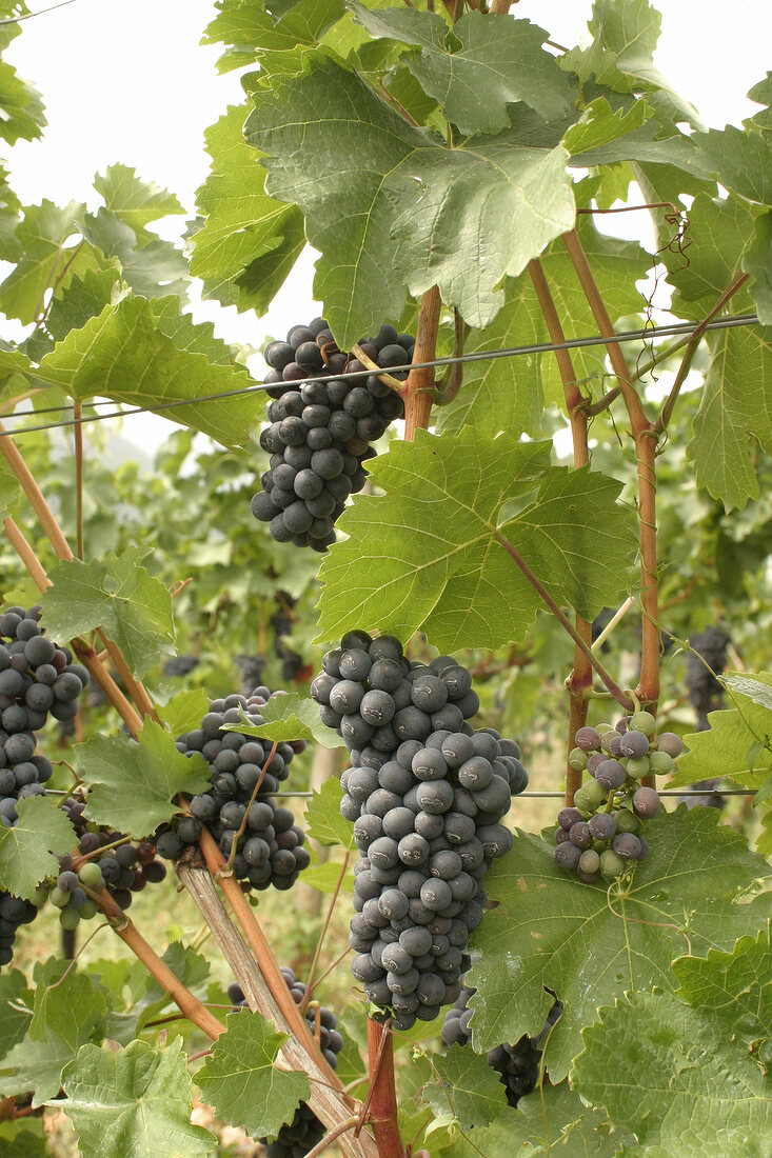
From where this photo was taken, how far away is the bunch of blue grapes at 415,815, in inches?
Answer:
21.1 inches
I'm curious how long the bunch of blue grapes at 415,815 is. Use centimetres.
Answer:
15.6 centimetres
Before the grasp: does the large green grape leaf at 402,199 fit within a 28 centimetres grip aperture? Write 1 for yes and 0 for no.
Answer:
1
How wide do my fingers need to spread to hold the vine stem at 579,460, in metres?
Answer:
0.007 metres
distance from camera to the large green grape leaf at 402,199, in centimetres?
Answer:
53.8 centimetres
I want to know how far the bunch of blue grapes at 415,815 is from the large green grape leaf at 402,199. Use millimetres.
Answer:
249 millimetres
